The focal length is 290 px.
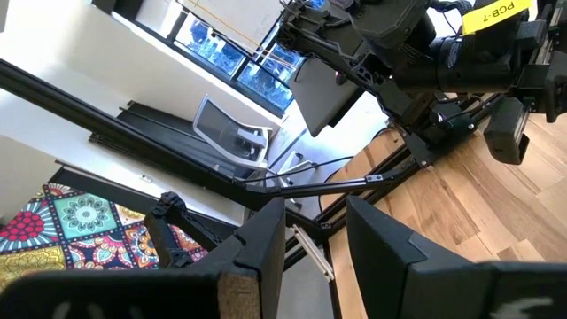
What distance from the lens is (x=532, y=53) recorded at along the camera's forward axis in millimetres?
233

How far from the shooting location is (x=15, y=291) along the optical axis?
0.113ft

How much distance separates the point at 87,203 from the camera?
2.005 m

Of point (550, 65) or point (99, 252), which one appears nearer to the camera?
point (550, 65)

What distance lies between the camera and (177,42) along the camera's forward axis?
3.332 m

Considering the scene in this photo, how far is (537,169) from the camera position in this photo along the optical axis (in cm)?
42.6

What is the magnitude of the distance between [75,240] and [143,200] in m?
0.528

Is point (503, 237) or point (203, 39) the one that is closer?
point (503, 237)

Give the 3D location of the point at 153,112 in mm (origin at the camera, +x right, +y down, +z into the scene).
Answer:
(-1657, -569, 3501)

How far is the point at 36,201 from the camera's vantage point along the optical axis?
183.6cm

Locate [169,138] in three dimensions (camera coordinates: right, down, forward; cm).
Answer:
(-138.2, -24.1, 331.8)

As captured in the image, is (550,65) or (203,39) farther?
(203,39)

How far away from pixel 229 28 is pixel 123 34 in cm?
123.3

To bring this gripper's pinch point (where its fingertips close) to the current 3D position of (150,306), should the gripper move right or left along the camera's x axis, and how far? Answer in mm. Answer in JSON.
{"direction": "left", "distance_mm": 28}

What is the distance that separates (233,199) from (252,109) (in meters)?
3.181

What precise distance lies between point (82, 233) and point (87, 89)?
6.754ft

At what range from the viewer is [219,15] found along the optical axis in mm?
2870

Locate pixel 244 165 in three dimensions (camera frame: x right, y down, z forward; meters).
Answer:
(-0.363, 0.047, 2.328)

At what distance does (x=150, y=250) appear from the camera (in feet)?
6.779

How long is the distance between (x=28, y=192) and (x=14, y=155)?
0.363 metres

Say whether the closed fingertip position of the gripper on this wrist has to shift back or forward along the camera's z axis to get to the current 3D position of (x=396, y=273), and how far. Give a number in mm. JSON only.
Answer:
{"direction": "back", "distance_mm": 44}

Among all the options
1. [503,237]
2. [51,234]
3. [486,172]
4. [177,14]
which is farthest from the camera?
[177,14]

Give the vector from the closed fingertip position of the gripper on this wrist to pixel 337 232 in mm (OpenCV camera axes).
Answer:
(110, 166, 615)

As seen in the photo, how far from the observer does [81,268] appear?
68.65 inches

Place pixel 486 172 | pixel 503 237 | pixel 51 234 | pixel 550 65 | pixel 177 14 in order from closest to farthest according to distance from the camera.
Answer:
1. pixel 550 65
2. pixel 503 237
3. pixel 486 172
4. pixel 51 234
5. pixel 177 14

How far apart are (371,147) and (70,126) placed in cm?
311.8

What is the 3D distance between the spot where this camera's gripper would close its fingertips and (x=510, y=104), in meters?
0.203
